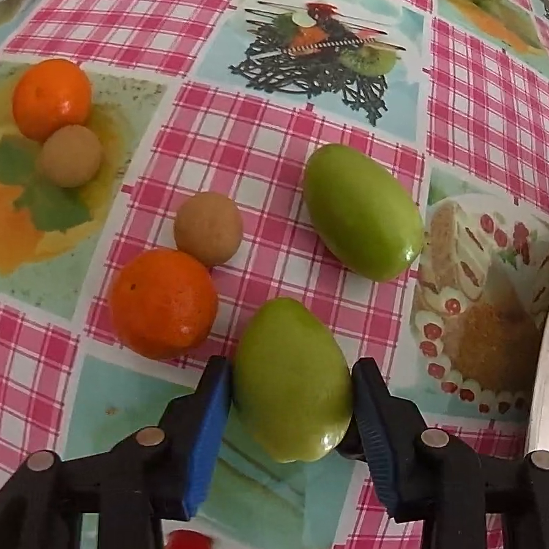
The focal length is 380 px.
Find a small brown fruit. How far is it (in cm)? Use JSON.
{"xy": [209, 227], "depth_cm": 12.6}
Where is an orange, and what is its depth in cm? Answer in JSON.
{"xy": [163, 304], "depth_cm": 10.9}
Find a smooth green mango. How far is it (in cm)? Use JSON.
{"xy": [291, 387], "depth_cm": 10.6}
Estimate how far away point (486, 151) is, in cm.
18.5
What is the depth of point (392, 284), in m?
0.156
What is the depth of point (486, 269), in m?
0.167
